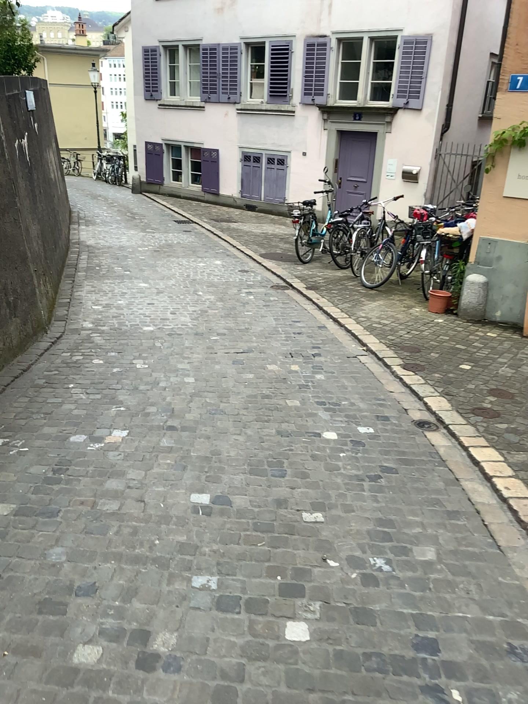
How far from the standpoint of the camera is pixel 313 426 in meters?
3.79

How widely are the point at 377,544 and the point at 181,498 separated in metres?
0.94

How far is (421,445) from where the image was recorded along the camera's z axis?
11.9 ft

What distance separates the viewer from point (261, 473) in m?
3.14

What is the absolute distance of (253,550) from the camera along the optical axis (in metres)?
2.48

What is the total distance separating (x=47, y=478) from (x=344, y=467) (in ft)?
5.16

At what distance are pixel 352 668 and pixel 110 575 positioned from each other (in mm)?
955

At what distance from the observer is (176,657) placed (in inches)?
73.8

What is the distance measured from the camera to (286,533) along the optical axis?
2.62 metres

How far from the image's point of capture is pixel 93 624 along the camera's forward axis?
1992 mm

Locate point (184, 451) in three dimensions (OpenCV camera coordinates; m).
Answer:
(-0.45, 0.60, 3.31)

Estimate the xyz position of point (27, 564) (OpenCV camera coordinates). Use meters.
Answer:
(-0.91, 0.85, 2.27)

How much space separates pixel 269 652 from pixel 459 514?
4.43 ft

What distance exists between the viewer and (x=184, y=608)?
2105mm

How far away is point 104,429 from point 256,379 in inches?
53.4

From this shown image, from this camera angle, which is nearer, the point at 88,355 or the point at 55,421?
the point at 55,421

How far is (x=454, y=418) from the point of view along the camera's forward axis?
402cm

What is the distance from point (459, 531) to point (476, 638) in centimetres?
71

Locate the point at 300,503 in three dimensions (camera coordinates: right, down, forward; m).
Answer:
(0.18, 0.78, 2.87)
